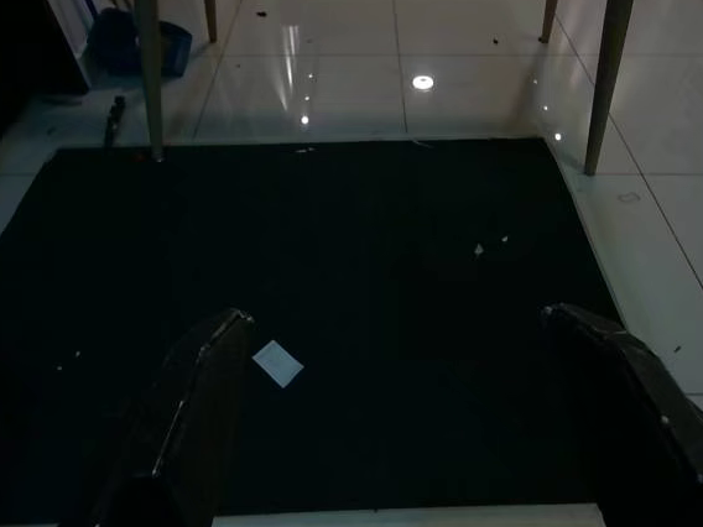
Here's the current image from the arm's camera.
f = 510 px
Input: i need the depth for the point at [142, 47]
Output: roughly 1056 mm
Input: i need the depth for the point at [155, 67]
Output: roughly 1093 mm
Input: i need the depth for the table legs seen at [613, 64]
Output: roughly 995 mm
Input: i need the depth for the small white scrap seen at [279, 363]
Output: roughly 882 mm
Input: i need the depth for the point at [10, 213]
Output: roughly 1135 mm
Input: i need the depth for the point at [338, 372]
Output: roughly 868 mm
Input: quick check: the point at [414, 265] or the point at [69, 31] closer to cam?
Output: the point at [414, 265]
